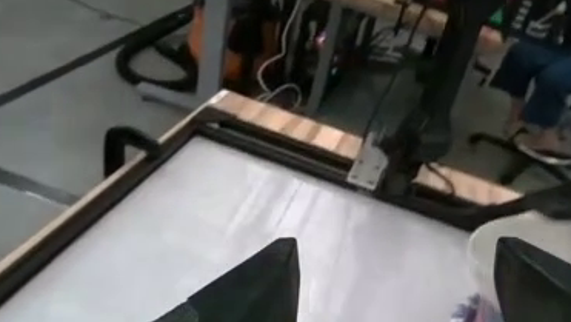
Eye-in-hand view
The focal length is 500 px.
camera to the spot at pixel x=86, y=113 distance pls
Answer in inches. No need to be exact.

It's about 104in away.

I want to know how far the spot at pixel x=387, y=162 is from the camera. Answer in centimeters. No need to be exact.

84cm.

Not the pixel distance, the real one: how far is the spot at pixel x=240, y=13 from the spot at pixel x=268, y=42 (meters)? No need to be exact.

About 0.22m, straight-line.

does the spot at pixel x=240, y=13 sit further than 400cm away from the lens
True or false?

False

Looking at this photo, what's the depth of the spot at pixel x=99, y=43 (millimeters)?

That's 3363mm.

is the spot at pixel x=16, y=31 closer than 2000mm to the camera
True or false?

False

